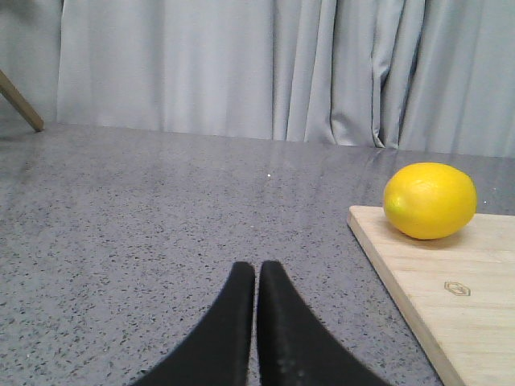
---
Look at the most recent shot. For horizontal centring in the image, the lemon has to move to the left.
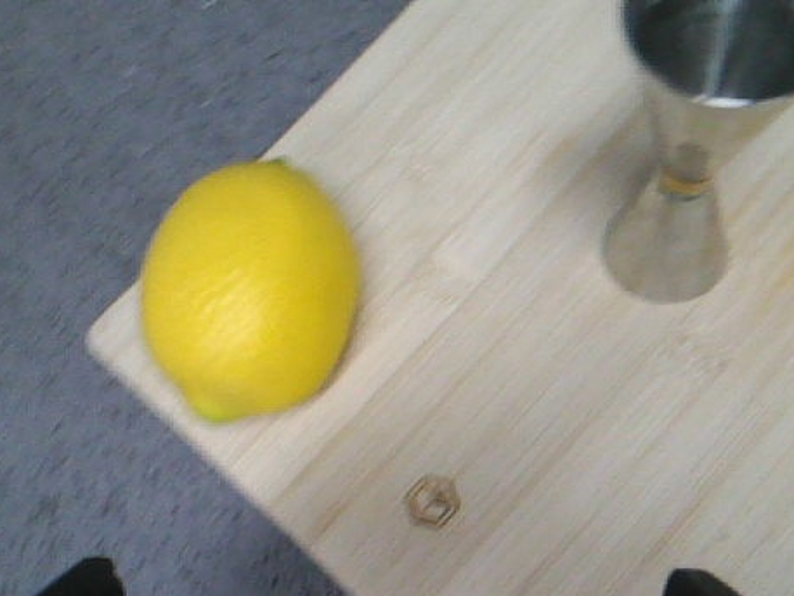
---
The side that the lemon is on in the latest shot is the left.
